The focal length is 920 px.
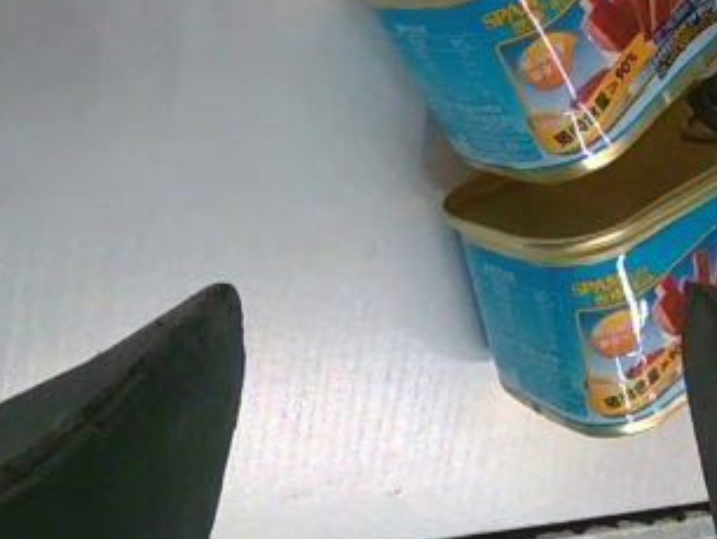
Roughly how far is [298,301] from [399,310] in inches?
1.04

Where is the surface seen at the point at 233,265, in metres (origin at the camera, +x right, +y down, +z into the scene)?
(-0.026, -0.001, 0.199)

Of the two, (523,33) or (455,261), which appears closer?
(523,33)

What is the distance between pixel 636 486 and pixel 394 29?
0.535ft

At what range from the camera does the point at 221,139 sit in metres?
0.192

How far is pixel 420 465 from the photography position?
233mm

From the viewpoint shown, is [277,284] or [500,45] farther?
[277,284]

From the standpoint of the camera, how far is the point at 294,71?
19.7cm

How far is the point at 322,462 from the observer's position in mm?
219

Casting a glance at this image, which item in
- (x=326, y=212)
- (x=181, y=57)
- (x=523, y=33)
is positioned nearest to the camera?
(x=523, y=33)

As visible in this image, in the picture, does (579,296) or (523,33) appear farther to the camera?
(579,296)

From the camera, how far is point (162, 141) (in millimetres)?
187

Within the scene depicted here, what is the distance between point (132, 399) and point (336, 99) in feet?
0.365

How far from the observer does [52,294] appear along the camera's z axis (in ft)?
0.600

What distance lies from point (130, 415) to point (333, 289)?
0.356ft

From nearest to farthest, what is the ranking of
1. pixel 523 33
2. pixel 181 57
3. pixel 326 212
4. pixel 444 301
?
pixel 523 33
pixel 181 57
pixel 326 212
pixel 444 301

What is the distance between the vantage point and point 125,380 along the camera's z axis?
10.8 cm

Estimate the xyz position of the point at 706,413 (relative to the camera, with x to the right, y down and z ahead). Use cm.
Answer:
(5.2, 2.1, 13.2)

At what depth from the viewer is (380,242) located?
0.215m

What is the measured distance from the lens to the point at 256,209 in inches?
7.83

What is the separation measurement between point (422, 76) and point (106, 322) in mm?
81

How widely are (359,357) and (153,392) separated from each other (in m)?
0.109

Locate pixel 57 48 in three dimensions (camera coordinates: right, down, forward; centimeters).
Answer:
(-5.5, -4.1, 17.4)
